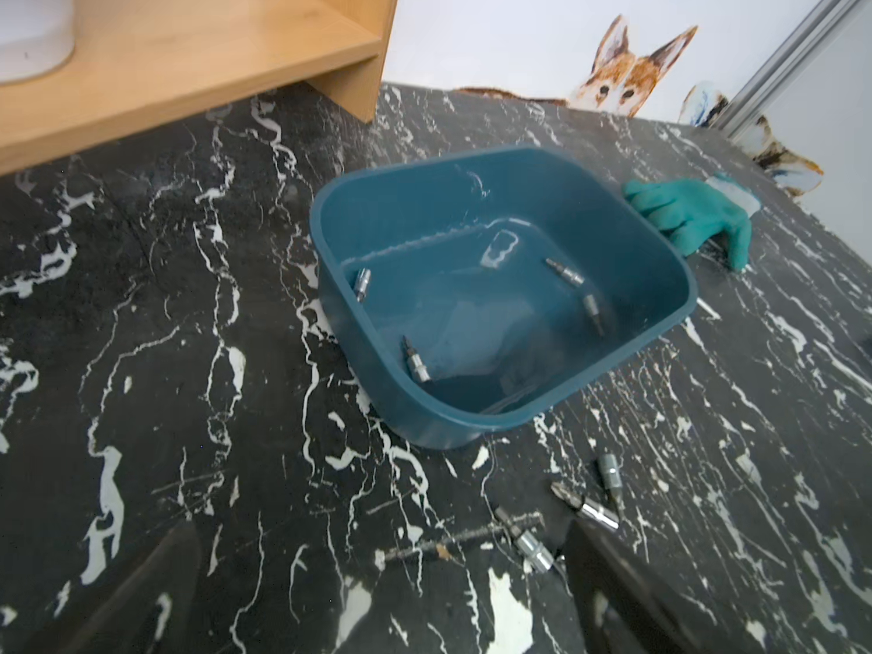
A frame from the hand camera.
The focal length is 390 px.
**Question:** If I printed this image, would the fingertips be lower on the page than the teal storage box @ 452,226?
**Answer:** Yes.

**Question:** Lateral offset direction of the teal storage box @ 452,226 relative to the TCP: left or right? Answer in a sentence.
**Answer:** The lateral correction needed for the teal storage box @ 452,226 is to the right.

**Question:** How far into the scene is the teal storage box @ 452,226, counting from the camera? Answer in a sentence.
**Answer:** Along the camera's viewing axis, the teal storage box @ 452,226 is 32.1 cm out.

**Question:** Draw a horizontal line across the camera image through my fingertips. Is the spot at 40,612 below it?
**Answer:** Yes.

